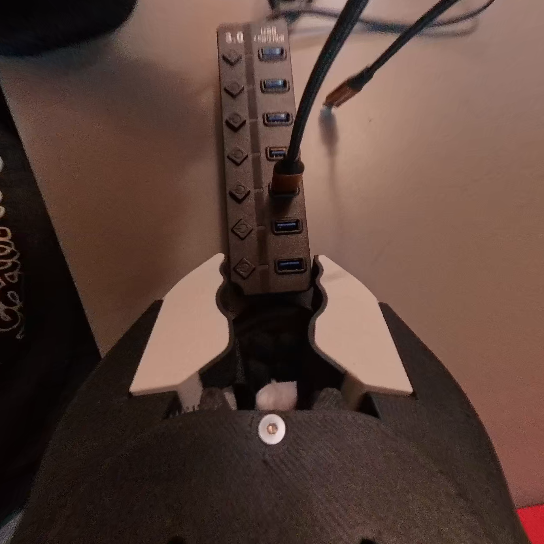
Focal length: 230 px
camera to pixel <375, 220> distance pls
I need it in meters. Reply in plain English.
Looking through the camera, pixel <375, 220> is about 0.156 meters away.
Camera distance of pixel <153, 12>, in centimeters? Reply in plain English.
The distance from the camera to pixel <153, 12> is 16.6 centimeters.
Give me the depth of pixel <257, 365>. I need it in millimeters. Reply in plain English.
The estimated depth of pixel <257, 365> from the camera is 125 millimeters.
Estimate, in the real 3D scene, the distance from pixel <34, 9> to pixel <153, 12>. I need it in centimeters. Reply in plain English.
The vector from pixel <34, 9> to pixel <153, 12> has a length of 7.2 centimeters.
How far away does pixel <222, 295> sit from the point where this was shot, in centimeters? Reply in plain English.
From where the picture was taken, pixel <222, 295> is about 9.7 centimeters away.
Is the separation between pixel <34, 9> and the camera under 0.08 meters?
no
